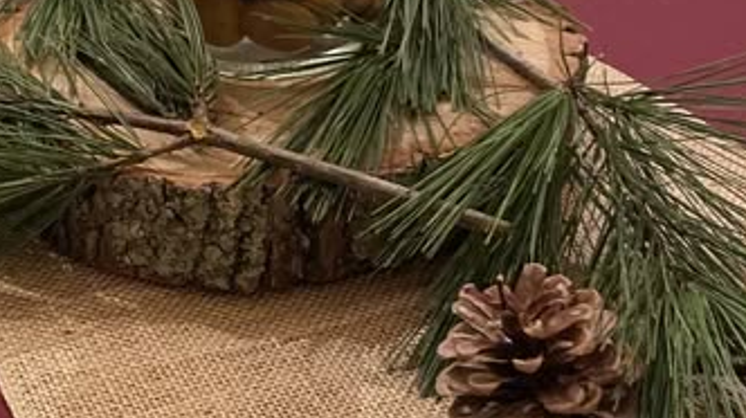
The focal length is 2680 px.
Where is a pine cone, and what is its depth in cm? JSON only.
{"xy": [538, 374], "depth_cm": 79.9}
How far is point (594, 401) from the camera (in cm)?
79.4
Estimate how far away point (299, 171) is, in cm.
87.4
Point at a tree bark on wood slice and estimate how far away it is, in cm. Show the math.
Location: (257, 203)
Edge pixels: (59, 252), (580, 46)
Size in the image = sqrt((580 - 59)^2 + (252 - 46)^2) = 560 px
True size ≈ 18.8 cm
Distance = focal length * true size / size in the image = 2680 * 18.8 / 560 = 90.0 cm
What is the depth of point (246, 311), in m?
0.90
